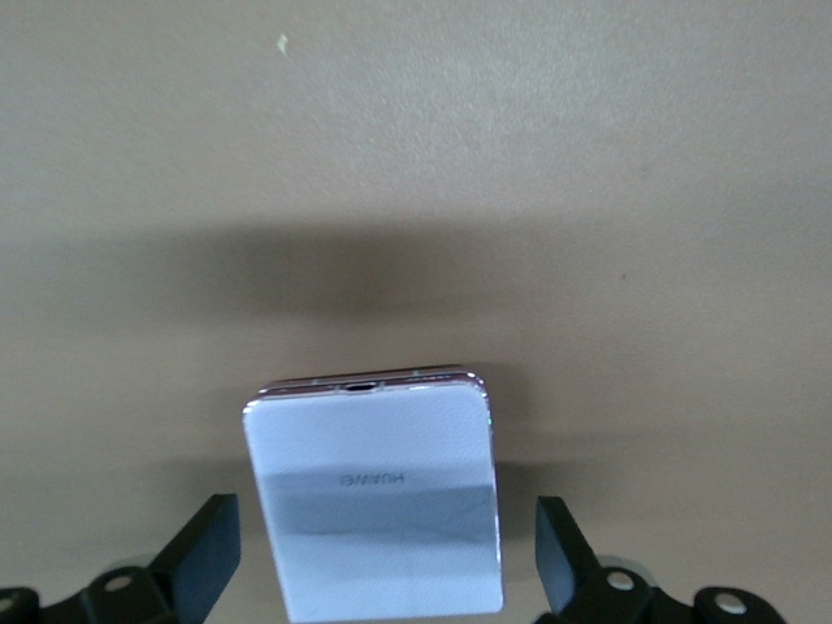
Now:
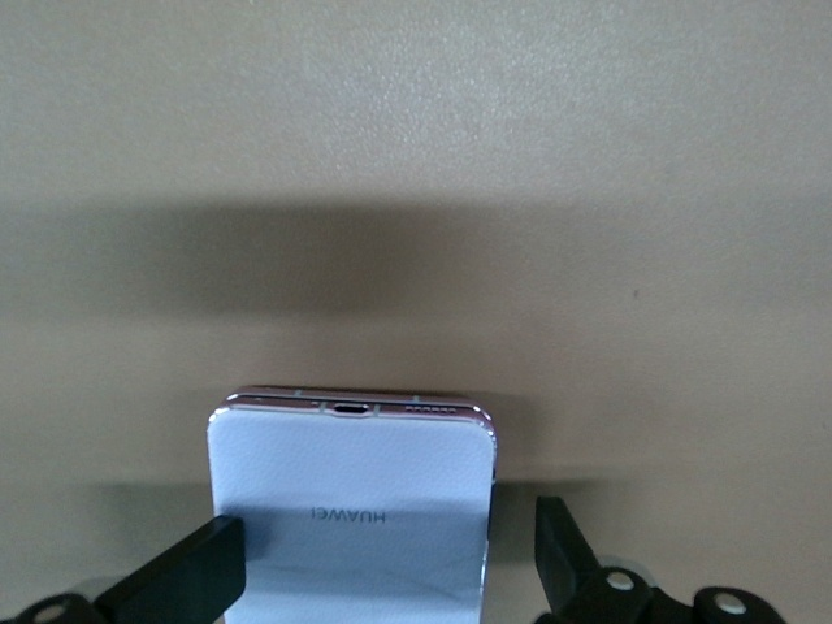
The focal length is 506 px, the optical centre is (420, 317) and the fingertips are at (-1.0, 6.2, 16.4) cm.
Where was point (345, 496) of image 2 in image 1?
[367, 463]
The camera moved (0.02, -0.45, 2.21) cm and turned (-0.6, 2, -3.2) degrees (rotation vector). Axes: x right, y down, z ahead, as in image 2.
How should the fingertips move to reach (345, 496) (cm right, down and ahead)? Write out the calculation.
Same point in image 1: (367, 463)
Lens distortion: small
With the camera's turn undone = (367, 463) rotated by (0.6, -2, 3.2) degrees = (341, 454)
Disparity in y = 454 - 496 = -42 px
Pixels from centre = 454 - 317 = 137 px
Depth = (focal length · move down - pixels from centre · move ahead) / disparity = (506 · (-0.45) - 137 · 2.21) / (-42) = (-227.7 - 302.77) / (-42) = -530.47 / (-42) = 12.6 cm
Right of the camera = (x - centre x) · depth / focal length = (345 - 420) · 12.6 / 506 = -1.9 cm
Down from the camera = (y - centre y) · depth / focal length = (496 - 317) · 12.6 / 506 = 4.5 cm
Offset = (right, down, depth) - fingertips = (-1.9, 4.5, 12.6) - (-1.0, 6.2, 16.4) = (-0.9, -1.7, -3.8) cm
Is that point where the fingertips would close? no
